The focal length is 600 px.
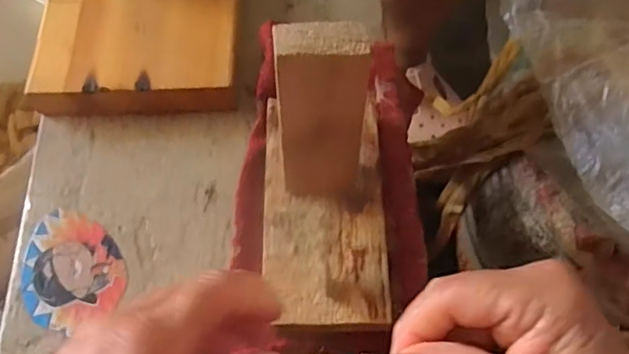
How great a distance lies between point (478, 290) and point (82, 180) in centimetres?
27.3

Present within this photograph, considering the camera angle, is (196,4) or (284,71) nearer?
(284,71)

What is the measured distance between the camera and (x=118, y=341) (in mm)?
209

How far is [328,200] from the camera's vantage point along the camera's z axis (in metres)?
0.36

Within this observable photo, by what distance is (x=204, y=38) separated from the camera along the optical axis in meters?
0.41

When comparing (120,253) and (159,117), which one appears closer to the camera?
(120,253)

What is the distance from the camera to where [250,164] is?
383mm

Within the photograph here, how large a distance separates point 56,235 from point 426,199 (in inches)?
21.42

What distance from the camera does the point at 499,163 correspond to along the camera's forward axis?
2.154 feet

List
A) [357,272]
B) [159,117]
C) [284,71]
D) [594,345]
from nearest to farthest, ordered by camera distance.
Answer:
[594,345], [284,71], [357,272], [159,117]

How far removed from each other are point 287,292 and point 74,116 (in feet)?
0.65

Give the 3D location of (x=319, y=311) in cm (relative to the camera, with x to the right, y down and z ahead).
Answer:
(0.3, 7.3, 32.6)

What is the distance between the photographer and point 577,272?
0.57 metres

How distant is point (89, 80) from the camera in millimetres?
396

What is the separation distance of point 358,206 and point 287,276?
0.06 m

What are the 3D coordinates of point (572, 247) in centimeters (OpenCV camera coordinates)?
(24.7, 6.7, 57.4)

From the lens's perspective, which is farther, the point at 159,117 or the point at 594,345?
the point at 159,117

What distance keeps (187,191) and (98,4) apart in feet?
0.52

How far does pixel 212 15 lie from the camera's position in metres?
0.42

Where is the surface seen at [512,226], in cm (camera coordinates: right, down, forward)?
(20.7, 5.2, 62.9)

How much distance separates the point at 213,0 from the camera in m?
0.42

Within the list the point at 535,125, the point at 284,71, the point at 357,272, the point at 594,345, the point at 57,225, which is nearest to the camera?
the point at 594,345

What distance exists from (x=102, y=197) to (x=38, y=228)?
0.138ft
